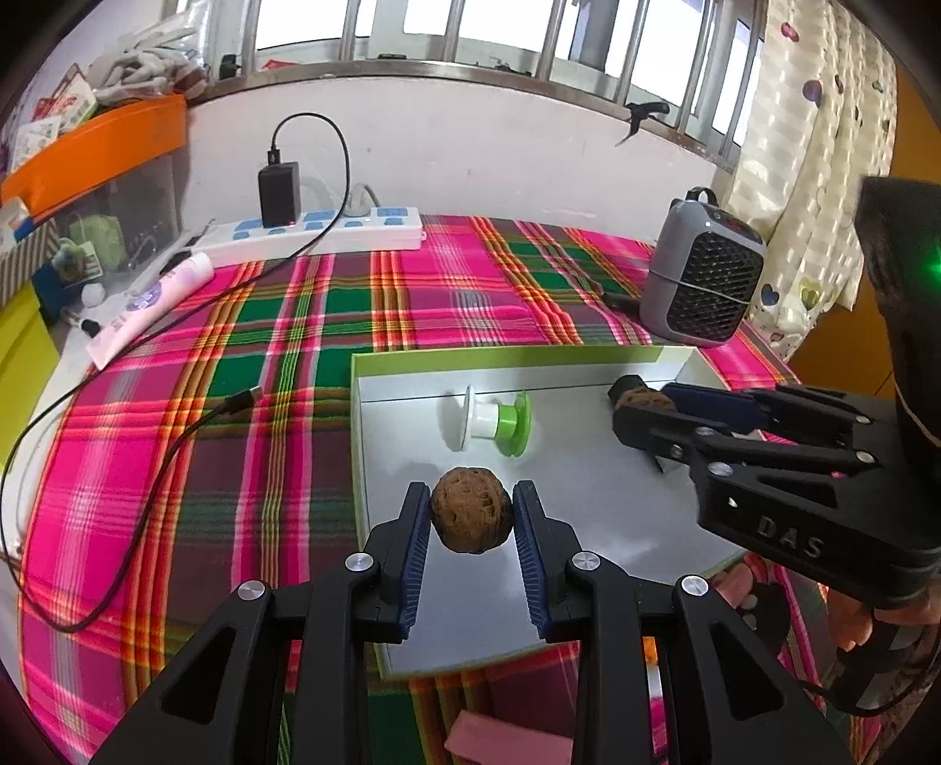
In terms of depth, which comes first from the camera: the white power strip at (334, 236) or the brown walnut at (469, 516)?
the brown walnut
